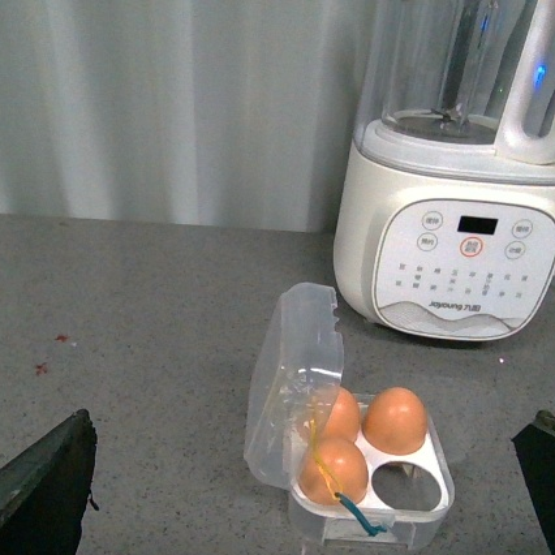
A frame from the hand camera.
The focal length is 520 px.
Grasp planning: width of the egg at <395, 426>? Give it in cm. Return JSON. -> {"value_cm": 4.0}
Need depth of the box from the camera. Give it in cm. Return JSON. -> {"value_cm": 24.1}
